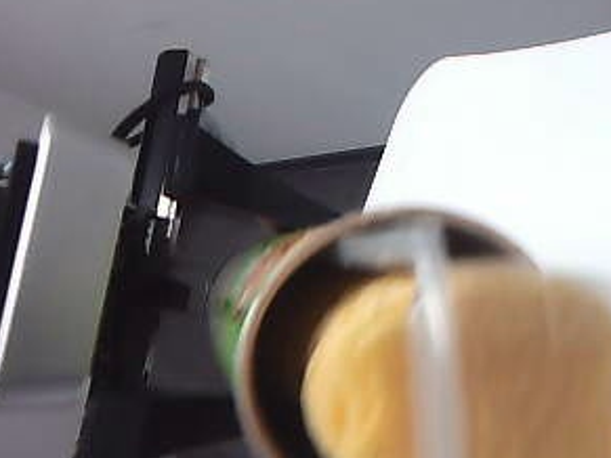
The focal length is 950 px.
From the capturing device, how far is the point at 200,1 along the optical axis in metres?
1.671

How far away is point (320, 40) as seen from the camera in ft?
5.405

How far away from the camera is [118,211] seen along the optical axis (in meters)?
0.269

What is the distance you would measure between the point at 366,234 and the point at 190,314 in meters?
0.140

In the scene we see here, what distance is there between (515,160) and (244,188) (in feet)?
0.913

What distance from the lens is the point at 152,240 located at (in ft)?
1.081

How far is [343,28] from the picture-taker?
1565mm

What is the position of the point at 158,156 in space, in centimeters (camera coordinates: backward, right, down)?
(-33.8, -5.0, -2.5)

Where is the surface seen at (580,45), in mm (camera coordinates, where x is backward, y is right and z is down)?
(-552, 163, -110)

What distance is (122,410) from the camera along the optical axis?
32.1 cm

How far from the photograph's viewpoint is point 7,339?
0.824 ft

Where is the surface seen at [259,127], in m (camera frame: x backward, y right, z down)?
(-2.242, -0.105, -0.235)

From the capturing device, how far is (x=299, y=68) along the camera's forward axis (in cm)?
180.7

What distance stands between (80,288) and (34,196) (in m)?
0.027

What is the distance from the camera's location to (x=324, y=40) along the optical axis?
5.383ft
